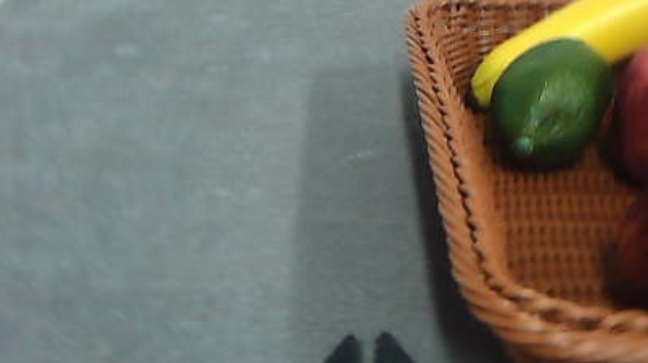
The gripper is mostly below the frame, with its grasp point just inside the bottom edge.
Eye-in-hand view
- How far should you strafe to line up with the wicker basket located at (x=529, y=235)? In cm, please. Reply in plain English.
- Measured sideways from the fingers, the position of the wicker basket is 7.1 centimeters to the right.
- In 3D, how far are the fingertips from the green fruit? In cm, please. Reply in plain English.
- The separation between the fingertips and the green fruit measures 25.0 centimeters.
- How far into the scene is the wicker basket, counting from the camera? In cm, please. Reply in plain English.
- The scene depth at the wicker basket is 32.5 centimeters.
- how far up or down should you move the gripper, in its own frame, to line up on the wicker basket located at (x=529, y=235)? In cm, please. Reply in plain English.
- The gripper's vertical error to the wicker basket located at (x=529, y=235), expressed in its own frame, is 6.6 centimeters down.
